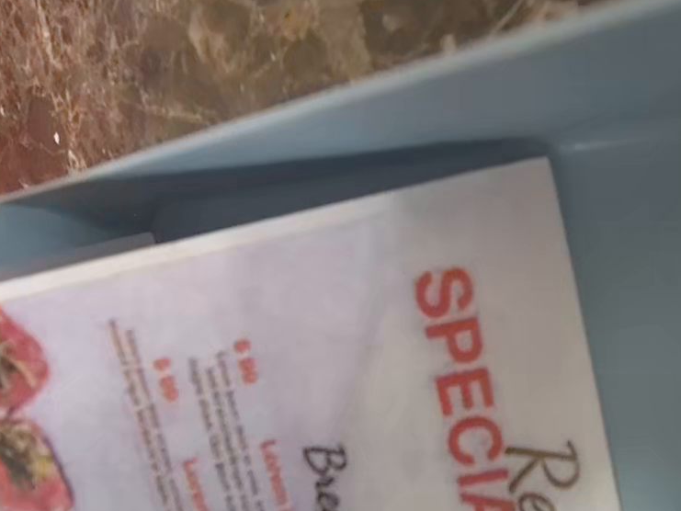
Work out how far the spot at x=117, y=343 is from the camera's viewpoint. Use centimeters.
10.0
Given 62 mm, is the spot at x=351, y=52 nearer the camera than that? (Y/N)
N.
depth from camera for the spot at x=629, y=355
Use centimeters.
8.0
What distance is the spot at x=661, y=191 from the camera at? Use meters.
0.071
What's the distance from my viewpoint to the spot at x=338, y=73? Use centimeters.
12.0
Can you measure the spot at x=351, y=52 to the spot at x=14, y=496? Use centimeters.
9.0
